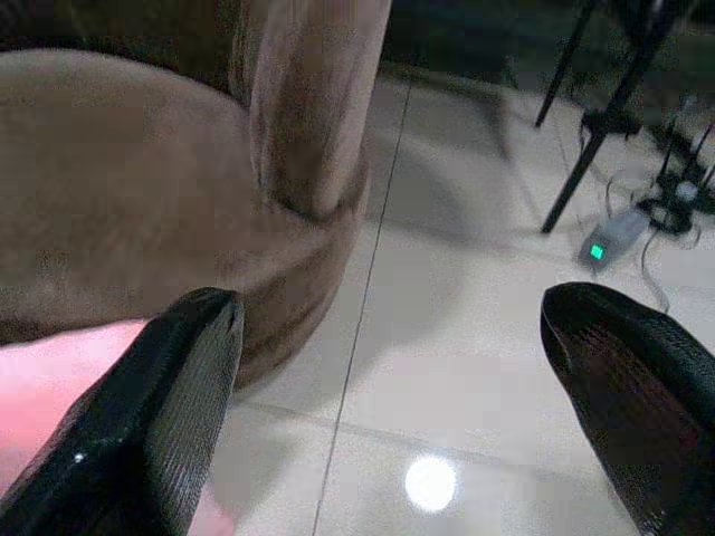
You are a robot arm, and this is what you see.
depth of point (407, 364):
0.914 metres
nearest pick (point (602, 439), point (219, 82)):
Point (602, 439)
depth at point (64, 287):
0.484 metres
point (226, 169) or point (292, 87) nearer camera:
Point (292, 87)
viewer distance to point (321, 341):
0.925 metres
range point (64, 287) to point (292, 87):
0.324 metres
